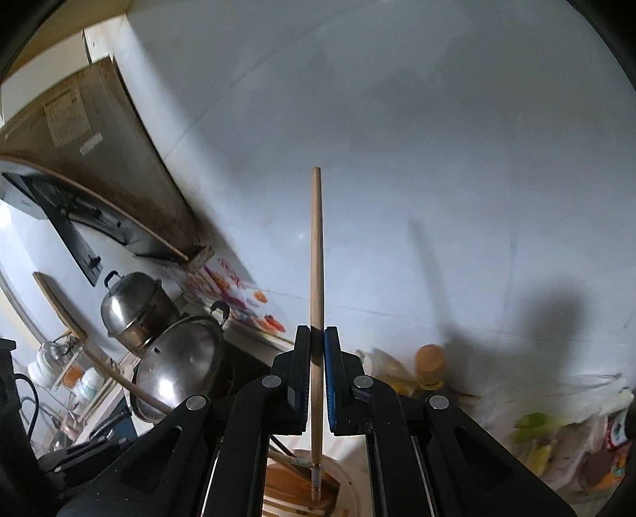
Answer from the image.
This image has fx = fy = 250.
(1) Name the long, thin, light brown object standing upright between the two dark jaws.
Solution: It is a wooden stick, like the handle of a utensil.
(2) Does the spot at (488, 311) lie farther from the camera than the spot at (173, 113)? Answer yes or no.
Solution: No.
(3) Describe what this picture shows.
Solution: A gripper with black jaws holds an upright wooden stick in a kitchen, with metal cookware to the left and a bottle and plastic bags to the right against a pale wall.
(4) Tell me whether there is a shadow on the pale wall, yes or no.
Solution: Yes, there are shadows on the pale wall.
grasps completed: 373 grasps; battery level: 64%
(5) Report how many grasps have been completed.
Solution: 373 grasps have been completed.
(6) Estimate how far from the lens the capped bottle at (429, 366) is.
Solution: 8.7 inches.
